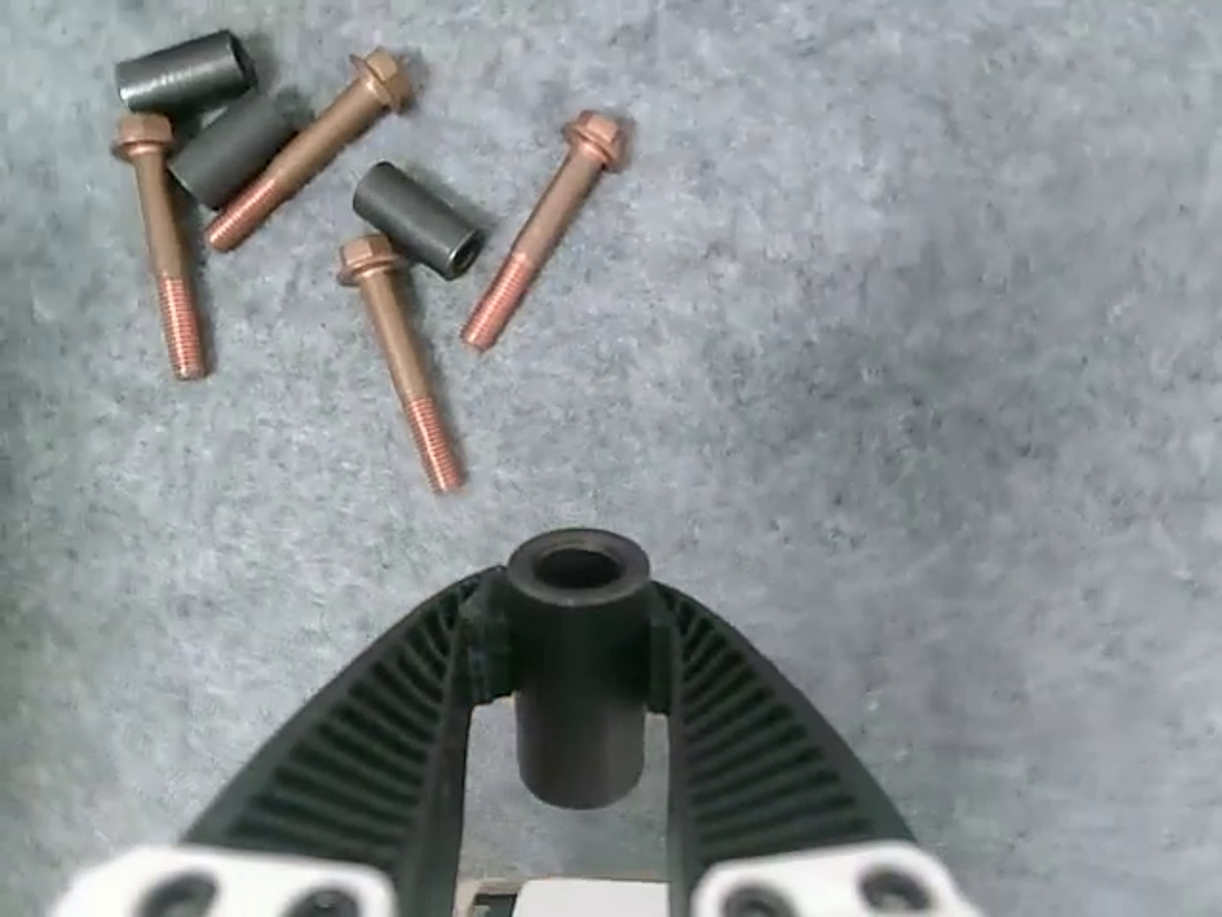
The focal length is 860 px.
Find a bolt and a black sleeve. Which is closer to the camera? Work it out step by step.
Bolt: pixel (545, 228), depth ~ 24.9 cm
Black sleeve: pixel (577, 669), depth ~ 11.6 cm
Depths: 11.6 < 24.9
Answer: black sleeve
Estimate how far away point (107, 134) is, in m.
0.260
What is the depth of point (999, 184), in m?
0.261
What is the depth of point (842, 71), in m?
0.263
